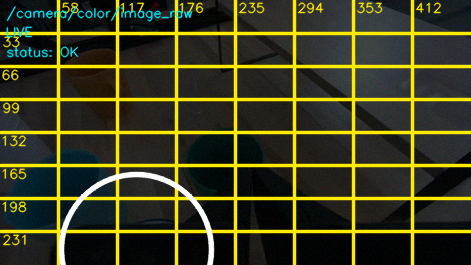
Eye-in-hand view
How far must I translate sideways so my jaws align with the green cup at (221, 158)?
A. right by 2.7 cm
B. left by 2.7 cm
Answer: B. left by 2.7 cm
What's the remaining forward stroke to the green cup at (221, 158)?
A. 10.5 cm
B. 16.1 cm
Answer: B. 16.1 cm
